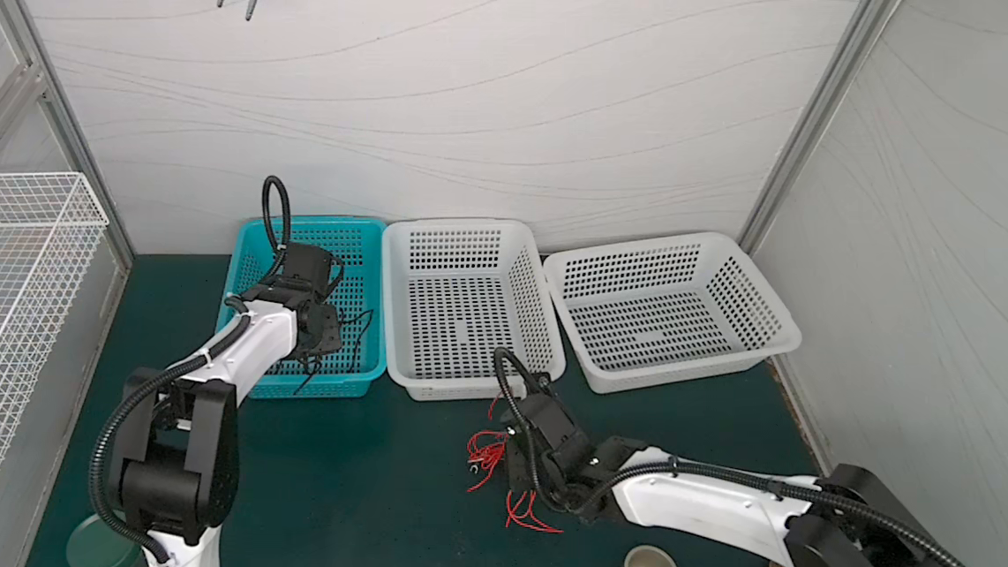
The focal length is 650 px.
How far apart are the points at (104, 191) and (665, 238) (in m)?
0.97
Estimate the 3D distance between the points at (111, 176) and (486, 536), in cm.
86.4
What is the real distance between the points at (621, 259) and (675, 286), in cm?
12.2
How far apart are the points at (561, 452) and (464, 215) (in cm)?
60.6
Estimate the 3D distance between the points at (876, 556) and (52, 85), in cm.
115.0
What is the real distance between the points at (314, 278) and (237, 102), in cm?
39.8
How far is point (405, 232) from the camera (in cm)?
115.1
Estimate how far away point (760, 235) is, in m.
1.21
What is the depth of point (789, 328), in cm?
101.6
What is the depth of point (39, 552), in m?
0.89
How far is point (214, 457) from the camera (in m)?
0.54
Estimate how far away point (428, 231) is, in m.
1.16
